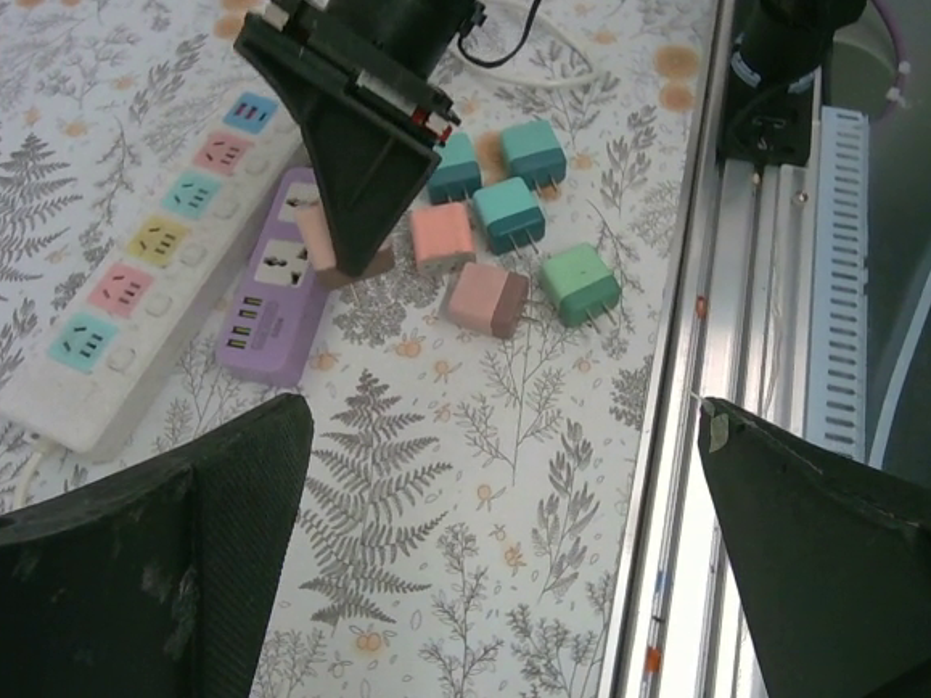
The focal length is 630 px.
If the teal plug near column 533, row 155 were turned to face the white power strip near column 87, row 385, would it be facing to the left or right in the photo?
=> left
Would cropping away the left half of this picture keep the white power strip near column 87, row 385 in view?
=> no
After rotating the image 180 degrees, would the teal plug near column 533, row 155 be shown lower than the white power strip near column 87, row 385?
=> yes
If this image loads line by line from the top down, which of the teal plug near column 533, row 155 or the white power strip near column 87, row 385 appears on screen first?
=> the teal plug
